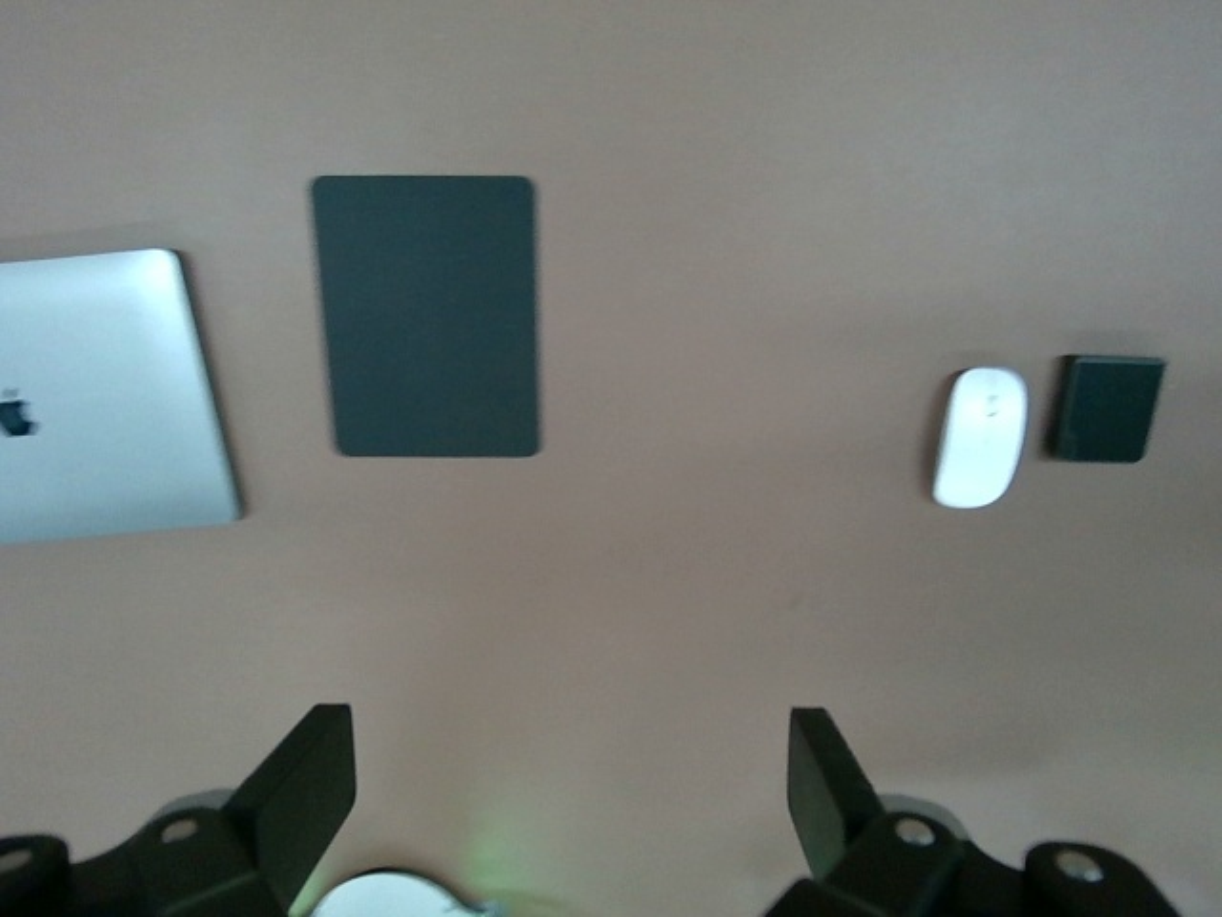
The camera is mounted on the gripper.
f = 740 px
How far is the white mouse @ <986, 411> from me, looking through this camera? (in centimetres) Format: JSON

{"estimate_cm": 56.4}

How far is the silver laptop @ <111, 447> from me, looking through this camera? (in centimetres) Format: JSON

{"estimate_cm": 57.0}

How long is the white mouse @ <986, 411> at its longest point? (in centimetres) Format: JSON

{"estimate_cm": 11.1}

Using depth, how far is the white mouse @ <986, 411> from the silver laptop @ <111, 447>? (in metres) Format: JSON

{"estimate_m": 0.676}

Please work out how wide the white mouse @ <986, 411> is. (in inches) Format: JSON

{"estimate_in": 2.4}

